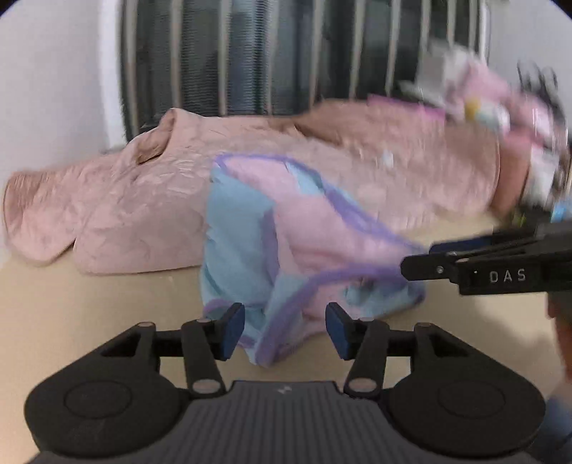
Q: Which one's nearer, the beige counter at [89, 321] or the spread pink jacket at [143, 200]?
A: The beige counter.
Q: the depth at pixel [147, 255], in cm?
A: 26.9 cm.
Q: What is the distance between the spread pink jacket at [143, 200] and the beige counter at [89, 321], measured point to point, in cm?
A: 21.9 cm.
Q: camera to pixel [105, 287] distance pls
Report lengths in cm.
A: 23.5 cm.
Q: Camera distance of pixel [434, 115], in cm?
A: 54.5 cm.
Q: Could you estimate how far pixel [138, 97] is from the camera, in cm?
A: 62.2 cm.
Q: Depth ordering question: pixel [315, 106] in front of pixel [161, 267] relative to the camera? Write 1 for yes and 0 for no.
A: 0
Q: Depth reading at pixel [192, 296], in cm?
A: 23.8 cm.
